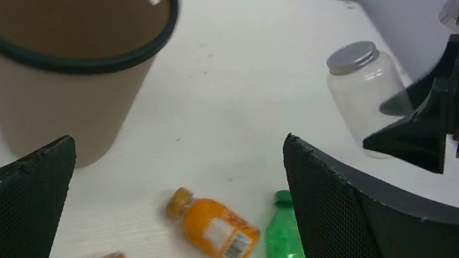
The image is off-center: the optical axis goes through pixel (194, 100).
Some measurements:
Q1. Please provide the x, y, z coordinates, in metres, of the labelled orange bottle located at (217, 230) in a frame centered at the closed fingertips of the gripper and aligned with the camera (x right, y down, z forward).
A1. (0.036, 0.129, 0.259)

